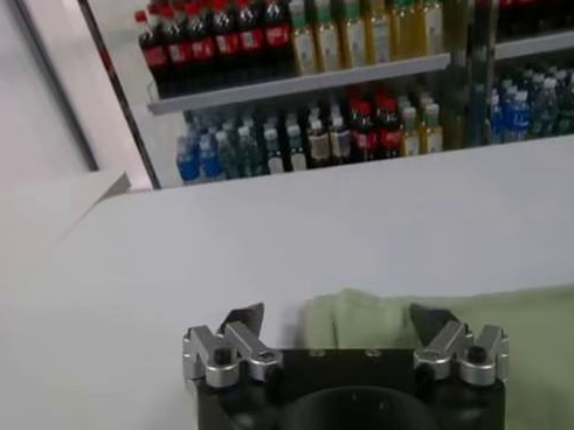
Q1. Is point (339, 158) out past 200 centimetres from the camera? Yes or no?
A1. no

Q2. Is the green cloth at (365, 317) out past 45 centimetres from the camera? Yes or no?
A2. no

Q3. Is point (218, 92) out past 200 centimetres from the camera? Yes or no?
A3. no

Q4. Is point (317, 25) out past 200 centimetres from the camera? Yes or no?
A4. no

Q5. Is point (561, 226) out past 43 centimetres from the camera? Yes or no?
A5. no

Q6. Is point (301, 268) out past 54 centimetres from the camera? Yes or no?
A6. no

